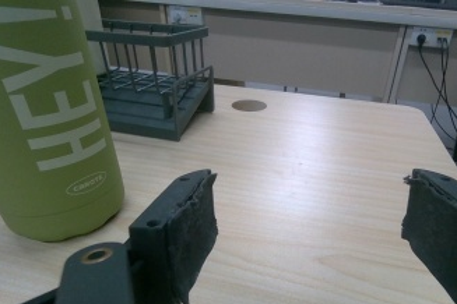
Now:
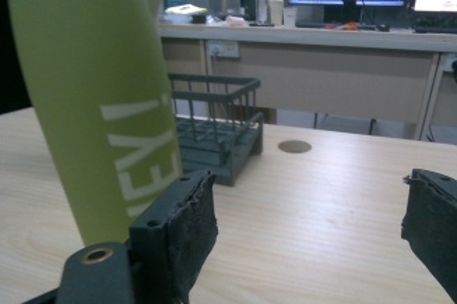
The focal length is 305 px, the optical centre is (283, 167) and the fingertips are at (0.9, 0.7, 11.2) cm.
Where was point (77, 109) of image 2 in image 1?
out of view
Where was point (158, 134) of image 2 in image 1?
[63, 54]
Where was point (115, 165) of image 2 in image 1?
[4, 85]
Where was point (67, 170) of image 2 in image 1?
out of view
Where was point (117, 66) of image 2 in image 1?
out of view
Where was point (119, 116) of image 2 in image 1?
[0, 21]
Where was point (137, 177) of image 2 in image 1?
[37, 103]
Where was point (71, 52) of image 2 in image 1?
out of view
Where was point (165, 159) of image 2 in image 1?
[75, 86]
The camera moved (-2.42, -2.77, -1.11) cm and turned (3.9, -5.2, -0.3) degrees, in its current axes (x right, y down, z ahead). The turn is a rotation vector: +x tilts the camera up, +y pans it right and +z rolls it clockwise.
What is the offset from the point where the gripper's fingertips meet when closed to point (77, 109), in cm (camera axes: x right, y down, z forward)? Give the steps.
Match in image 1: out of view, so can't triangulate
Depth: about 14.8 cm
Right of the camera = (x - centre x) * depth / focal length = (77 - 283) * 14.8 / 305 = -10.0 cm
Down from the camera = (y - centre y) * depth / focal length = (109 - 167) * 14.8 / 305 = -2.8 cm
Offset = (right, down, depth) - fingertips = (-10.0, -2.8, 14.8) - (0.9, 0.7, 11.2) = (-10.9, -3.5, 3.6) cm
Between the fingers? no
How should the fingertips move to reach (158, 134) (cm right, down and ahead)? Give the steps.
Match in image 1: (63, 54)
Lens distortion: small
Without the rotation = (63, 54) rotated by (-3.9, 5.2, 0.3) degrees = (107, 82)
Shift in y = 82 - 134 = -52 px
Pixels from centre = 82 - 167 = -85 px
Depth = (focal length * move down - pixels from centre * move ahead) / shift = (305 * (-2.77) - (-85) * (-1.11)) / (-52) = (-844.85 - 94.35) / (-52) = -939.2 / (-52) = 18.1 cm
Right of the camera = (x - centre x) * depth / focal length = (158 - 283) * 18.1 / 305 = -7.4 cm
Down from the camera = (y - centre y) * depth / focal length = (134 - 167) * 18.1 / 305 = -2.0 cm
Offset = (right, down, depth) - fingertips = (-7.4, -2.0, 18.1) - (0.9, 0.7, 11.2) = (-8.3, -2.7, 6.9) cm
Between the fingers? no
